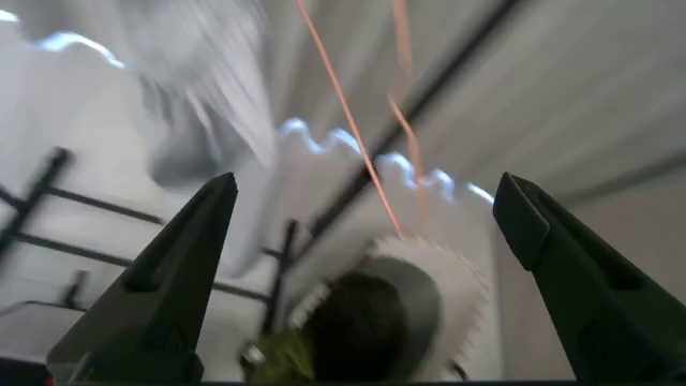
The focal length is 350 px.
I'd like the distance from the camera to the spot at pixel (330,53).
The spot at pixel (330,53) has a depth from the camera of 1012 mm.
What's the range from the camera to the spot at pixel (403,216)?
The z-distance from the camera to the spot at pixel (403,216) is 1341 mm.
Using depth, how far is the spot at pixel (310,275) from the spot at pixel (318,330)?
Between the spot at pixel (310,275) and the spot at pixel (318,330), the distance is 171 mm.
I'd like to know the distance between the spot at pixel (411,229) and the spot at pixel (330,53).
The estimated distance from the spot at pixel (330,53) to the spot at pixel (411,229) is 702 mm.
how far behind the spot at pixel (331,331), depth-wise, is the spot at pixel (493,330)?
The difference in camera distance, the spot at pixel (493,330) minus the spot at pixel (331,331), is 211 mm.
